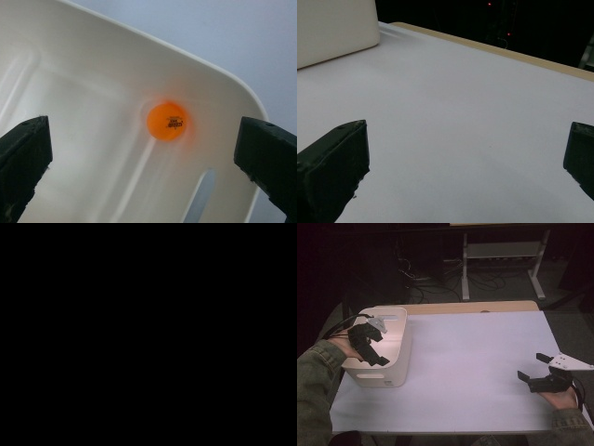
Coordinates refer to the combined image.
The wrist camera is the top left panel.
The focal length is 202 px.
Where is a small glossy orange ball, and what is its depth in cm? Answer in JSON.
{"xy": [166, 121], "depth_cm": 23.5}
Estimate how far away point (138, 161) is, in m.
0.243
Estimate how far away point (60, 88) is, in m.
0.257
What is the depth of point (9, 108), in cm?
25.8
